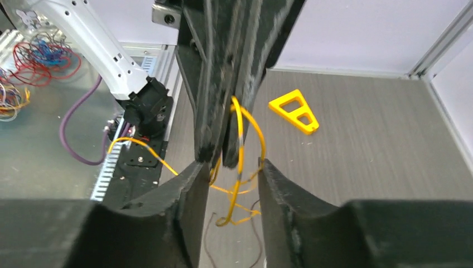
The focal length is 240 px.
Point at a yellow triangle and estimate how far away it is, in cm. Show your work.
Location: (303, 111)
Edges: (282, 96), (304, 133)
Size in the image = √((304 − 282)² + (133 − 96)²) = 43 px
True size ≈ 11.4 cm
Depth = focal length × true size / size in the image = 240 × 11.4 / 43 = 63.6 cm
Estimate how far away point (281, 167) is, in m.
0.538
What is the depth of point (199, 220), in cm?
11.1
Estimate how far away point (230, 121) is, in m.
0.094
